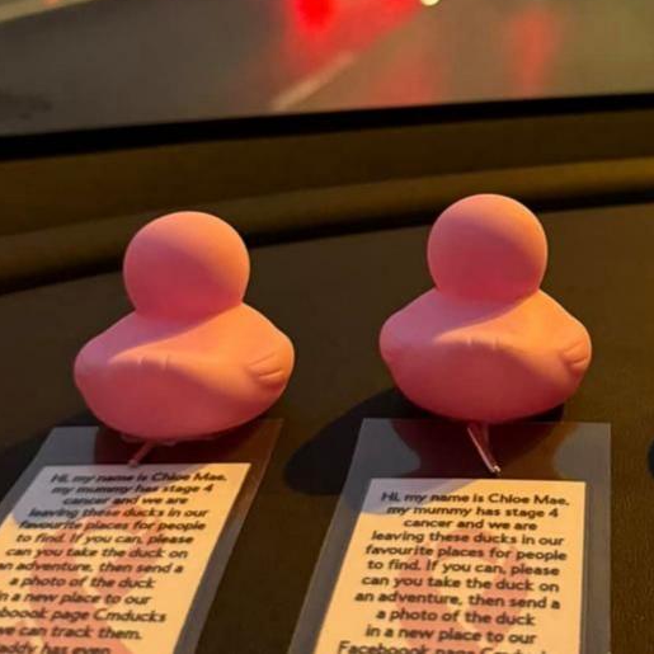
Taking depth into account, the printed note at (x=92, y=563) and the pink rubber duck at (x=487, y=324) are 10.0 cm apart.
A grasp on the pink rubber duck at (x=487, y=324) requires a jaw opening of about 4.4 cm.
